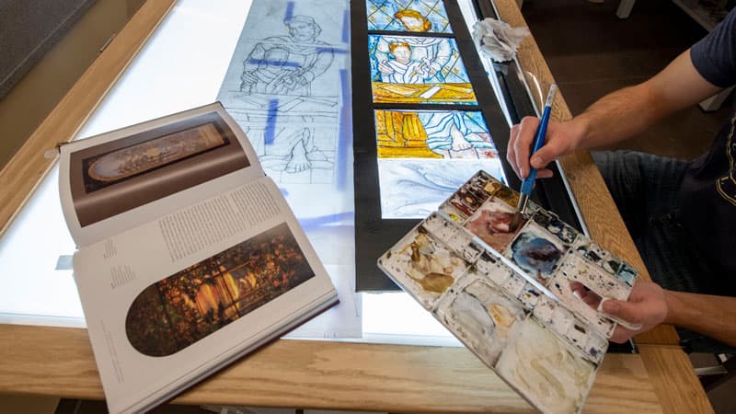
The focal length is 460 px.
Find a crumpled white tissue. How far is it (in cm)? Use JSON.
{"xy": [498, 39], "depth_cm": 90.8}
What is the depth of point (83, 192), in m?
0.591
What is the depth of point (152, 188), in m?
0.611
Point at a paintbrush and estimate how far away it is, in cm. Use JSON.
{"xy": [533, 172], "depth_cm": 64.6}
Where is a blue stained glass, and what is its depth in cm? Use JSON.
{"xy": [415, 60], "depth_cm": 87.7}
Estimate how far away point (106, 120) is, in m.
0.744
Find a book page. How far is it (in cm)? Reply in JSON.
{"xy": [151, 169], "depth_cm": 62.6}
